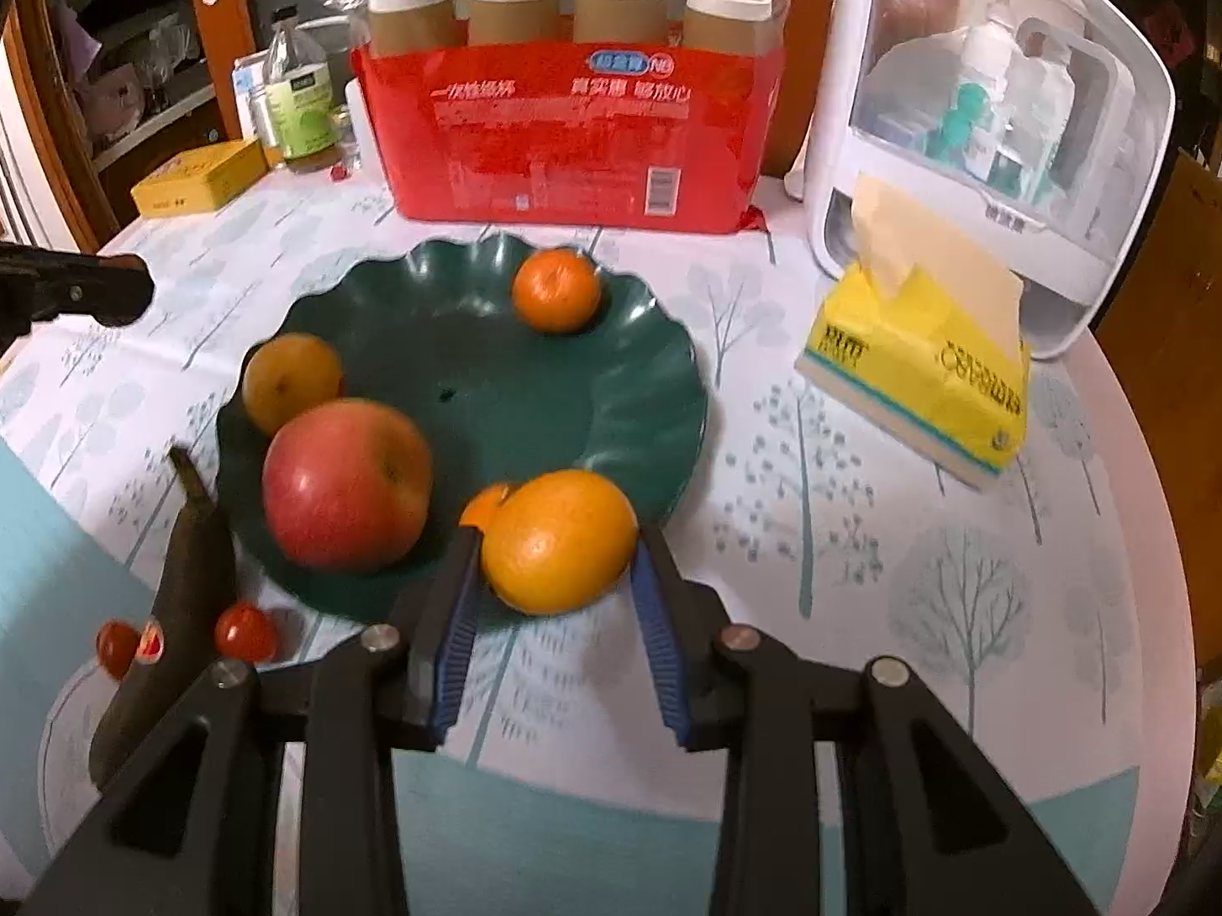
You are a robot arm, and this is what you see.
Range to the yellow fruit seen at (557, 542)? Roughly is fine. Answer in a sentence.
The yellow fruit seen at (557, 542) sits 4 in from the camera.
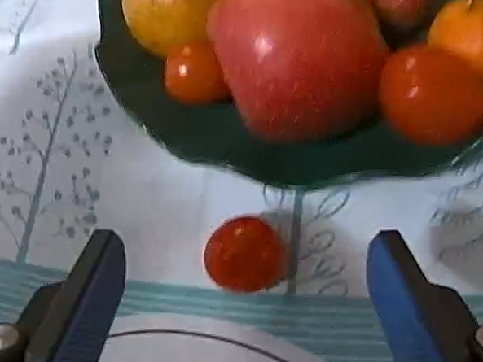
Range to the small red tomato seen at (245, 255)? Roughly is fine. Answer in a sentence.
The small red tomato seen at (245, 255) sits 6 in from the camera.
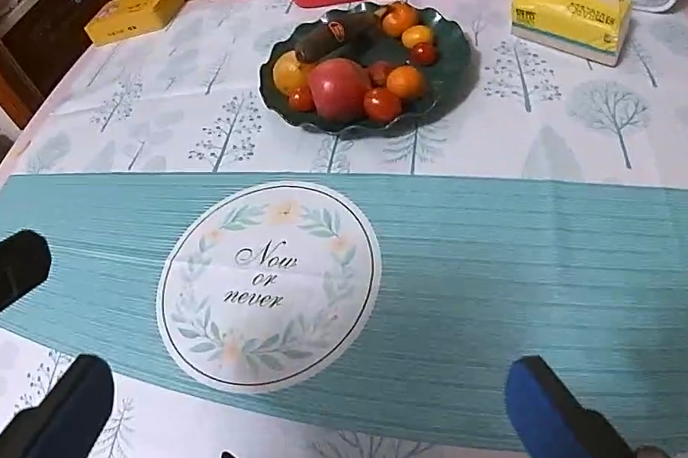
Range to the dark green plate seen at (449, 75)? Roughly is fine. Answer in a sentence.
The dark green plate seen at (449, 75) sits 18 in from the camera.
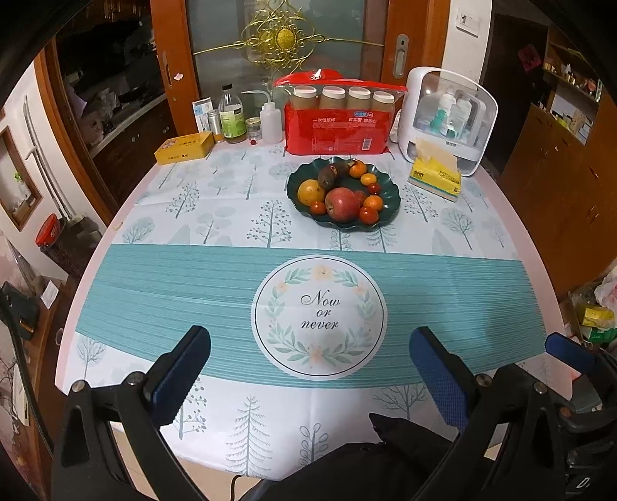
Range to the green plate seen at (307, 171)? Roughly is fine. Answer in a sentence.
The green plate seen at (307, 171) sits 21 in from the camera.
